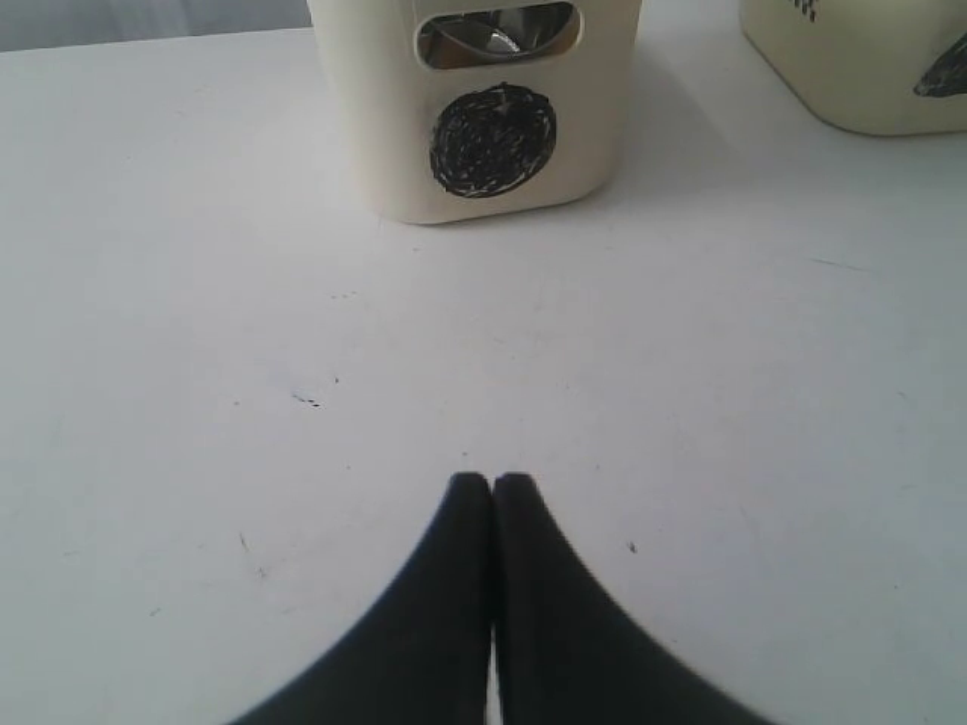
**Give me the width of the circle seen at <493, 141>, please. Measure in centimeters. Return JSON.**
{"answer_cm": 6.7}

